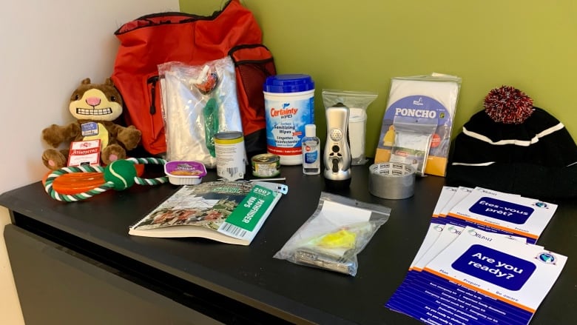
Estimate how far from the lens the booklet with green cover at (212, 211) is. Give it in meters. No need to be exact. Digits only.

1.2

Please, the length of the white plastic container of wipes at (288, 115)? Give it in meters. No need to be exact. Digits only.

0.2

will need to grip the plush squirrel toy at (92, 125), how wide is it
Give it in meters. No need to be exact. Digits only.

0.2

Would the white plastic container of wipes at (288, 115) make it through a 0.044m-wide passage?

Nope.

Measure the booklet with green cover at (212, 211) for me, longest side. Give it in meters. No need to be exact. Digits only.

0.3

